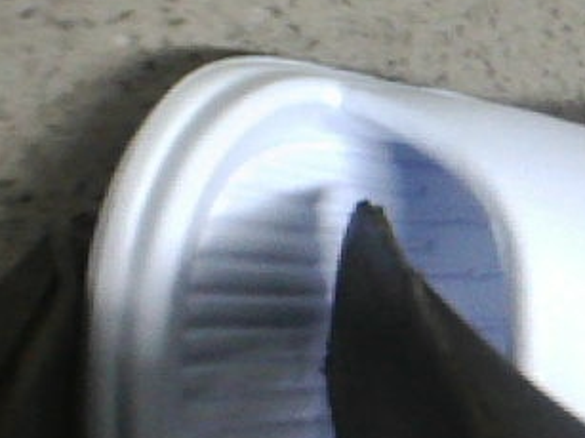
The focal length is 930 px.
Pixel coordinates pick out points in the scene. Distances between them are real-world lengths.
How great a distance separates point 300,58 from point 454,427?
0.08 meters

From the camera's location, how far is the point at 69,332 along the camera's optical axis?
104mm

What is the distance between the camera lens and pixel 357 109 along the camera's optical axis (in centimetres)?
13.1

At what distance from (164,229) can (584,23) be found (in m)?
0.12

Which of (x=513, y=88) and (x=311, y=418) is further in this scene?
(x=513, y=88)

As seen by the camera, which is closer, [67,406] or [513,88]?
[67,406]

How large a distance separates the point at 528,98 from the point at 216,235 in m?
0.09

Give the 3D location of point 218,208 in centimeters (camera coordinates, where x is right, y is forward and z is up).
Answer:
(-1.0, 12.2, 0.1)

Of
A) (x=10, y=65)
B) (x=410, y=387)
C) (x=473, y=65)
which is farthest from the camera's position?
(x=473, y=65)

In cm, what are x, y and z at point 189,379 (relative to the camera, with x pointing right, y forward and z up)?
(-1.3, 12.2, -2.0)

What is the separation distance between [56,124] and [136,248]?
29 millimetres

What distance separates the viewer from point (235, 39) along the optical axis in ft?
0.48

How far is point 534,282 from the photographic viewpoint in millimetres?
118

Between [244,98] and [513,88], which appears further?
[513,88]

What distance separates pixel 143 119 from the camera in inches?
5.36

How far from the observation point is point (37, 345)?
3.68 inches

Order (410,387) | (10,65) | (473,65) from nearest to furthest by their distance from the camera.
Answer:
(410,387)
(10,65)
(473,65)

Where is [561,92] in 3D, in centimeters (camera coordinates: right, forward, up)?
(5.3, 18.9, 2.5)

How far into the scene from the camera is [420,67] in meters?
0.17

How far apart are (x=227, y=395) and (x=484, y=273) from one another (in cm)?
4.3

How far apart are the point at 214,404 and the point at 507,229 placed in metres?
0.04

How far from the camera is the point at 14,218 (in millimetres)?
126

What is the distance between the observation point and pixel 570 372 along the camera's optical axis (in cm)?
12.0
